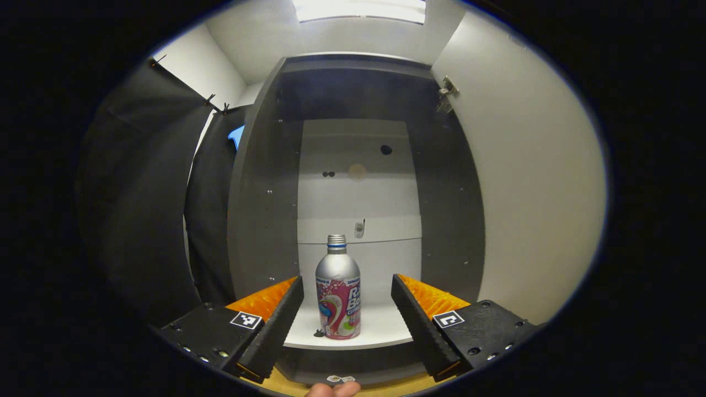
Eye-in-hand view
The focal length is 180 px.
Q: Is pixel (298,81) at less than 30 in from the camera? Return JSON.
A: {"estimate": true}
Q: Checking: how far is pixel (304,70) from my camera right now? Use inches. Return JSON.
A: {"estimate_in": 10.3}
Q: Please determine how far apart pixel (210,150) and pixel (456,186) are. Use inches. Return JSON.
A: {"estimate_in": 40.1}
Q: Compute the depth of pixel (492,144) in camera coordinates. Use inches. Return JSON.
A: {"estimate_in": 7.1}
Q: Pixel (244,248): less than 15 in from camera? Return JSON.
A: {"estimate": true}
